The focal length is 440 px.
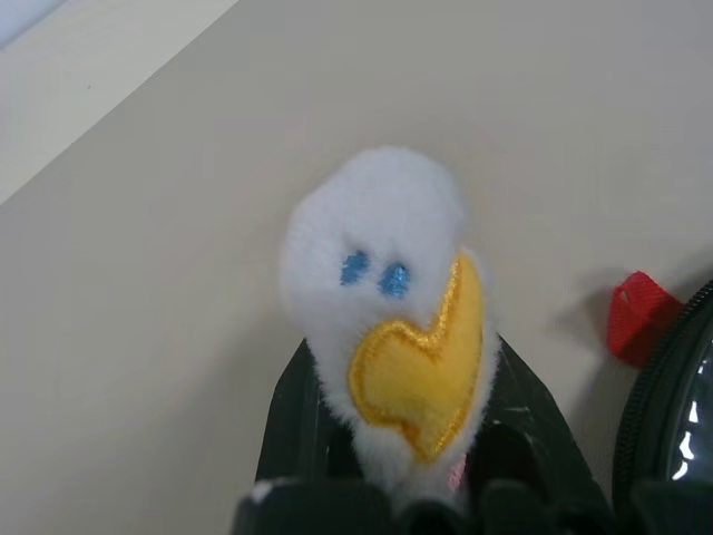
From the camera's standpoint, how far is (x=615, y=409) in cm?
12.6

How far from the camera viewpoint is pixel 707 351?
4.56 inches

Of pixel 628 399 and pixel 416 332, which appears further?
pixel 628 399

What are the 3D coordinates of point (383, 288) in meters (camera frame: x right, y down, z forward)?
(0.004, 0.003, 0.065)

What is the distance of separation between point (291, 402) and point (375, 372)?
1.5 centimetres

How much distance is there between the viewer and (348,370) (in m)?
0.063

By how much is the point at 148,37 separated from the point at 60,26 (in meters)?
0.125

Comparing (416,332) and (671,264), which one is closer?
(416,332)

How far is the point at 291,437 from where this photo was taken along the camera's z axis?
61 millimetres

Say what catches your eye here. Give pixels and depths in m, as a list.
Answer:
- white plush charm (386, 301): 0.064 m

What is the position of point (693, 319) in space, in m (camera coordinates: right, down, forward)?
(0.096, 0.014, 0.123)

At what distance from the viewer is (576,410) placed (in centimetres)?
12.7

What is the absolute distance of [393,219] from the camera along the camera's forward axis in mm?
67

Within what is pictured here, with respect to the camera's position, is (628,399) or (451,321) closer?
(451,321)

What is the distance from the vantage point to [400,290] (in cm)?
6.4

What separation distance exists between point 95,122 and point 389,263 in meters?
0.308

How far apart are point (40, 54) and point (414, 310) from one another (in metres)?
0.458

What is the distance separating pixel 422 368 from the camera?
0.061 metres
